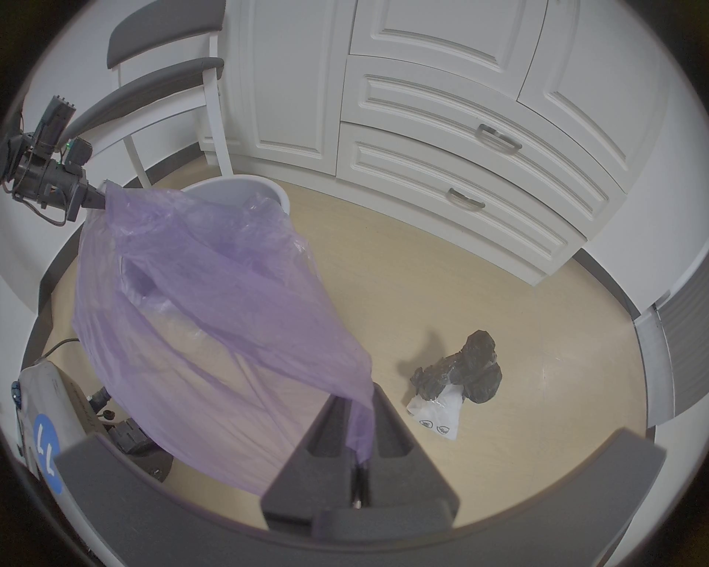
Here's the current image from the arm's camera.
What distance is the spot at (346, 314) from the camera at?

Looking through the camera, the spot at (346, 314) is about 40.0 cm away.

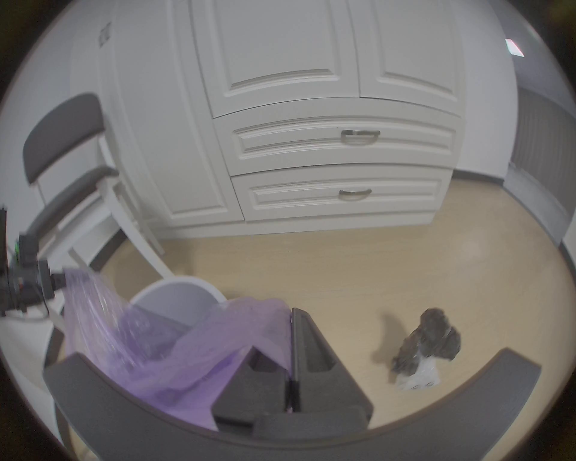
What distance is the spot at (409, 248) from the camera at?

Looking through the camera, the spot at (409, 248) is about 47.0 cm away.

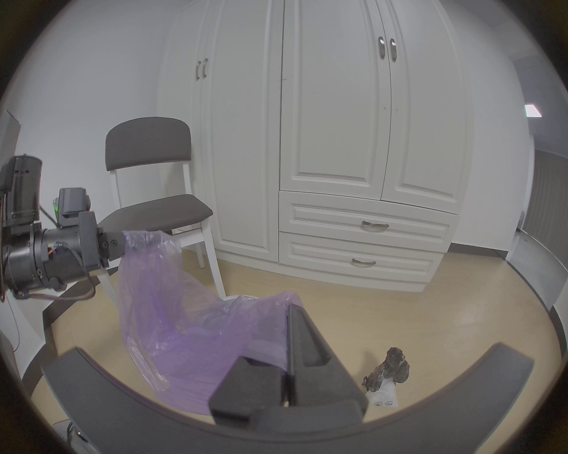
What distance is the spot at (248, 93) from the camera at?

Looking through the camera, the spot at (248, 93) is about 48.4 cm away.

